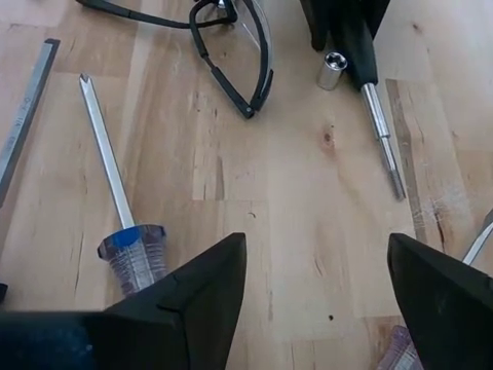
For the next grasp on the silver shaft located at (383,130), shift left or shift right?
Right
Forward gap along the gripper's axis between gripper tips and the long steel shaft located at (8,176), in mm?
Around 64 millimeters
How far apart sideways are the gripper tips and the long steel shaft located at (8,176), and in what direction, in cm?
Left: 15.4 centimeters
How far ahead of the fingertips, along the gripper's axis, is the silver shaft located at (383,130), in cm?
Around 12.6 centimeters
